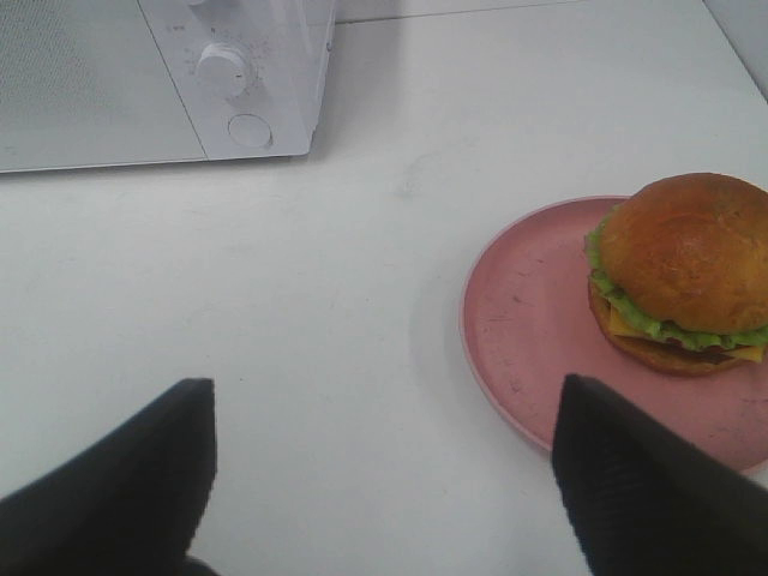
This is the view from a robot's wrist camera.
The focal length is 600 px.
Which side of the burger at column 685, row 270 do I nudge, right or left, so it ends up farther from the middle of the image?
A. left
B. right
A. left
Suppose the burger at column 685, row 270 was the goal and the gripper had been traveling to the right as the camera sees it. Has it stopped short or overshot?
A. stopped short
B. overshot
A. stopped short
